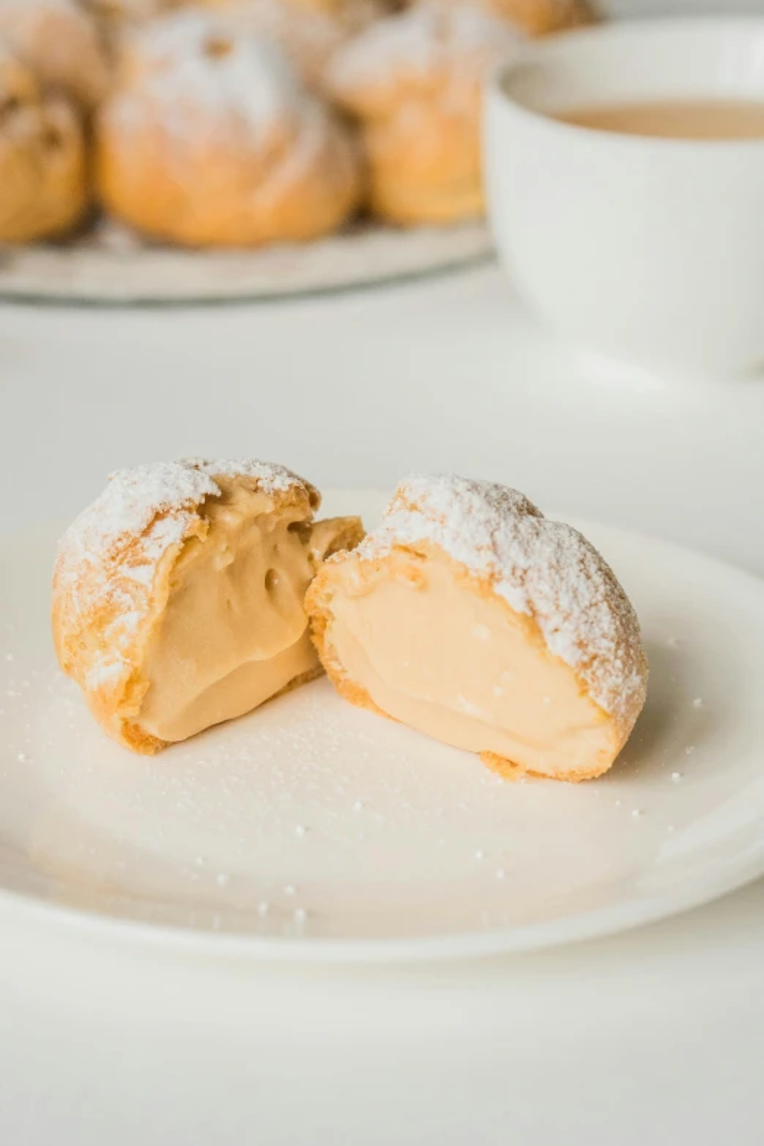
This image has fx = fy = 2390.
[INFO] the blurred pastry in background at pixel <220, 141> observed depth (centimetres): 63.4
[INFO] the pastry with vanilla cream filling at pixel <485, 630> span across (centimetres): 5.6
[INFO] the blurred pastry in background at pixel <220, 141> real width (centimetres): 6.0
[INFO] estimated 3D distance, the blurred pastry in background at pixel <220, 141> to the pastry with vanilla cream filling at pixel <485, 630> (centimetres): 27.7
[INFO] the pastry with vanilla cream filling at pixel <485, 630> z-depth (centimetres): 39.4
